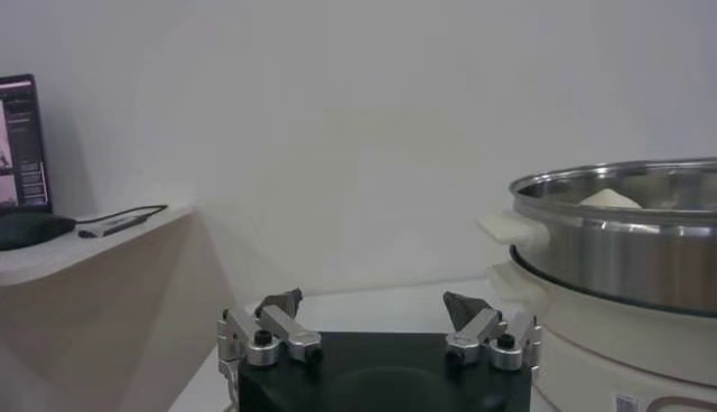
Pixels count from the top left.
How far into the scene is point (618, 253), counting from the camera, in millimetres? ~272 millimetres
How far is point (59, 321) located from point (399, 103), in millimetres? ~810 millimetres
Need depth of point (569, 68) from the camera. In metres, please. ~0.637 metres
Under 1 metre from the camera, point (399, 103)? yes
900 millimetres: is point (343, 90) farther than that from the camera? no
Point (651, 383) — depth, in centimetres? ~27.3 centimetres
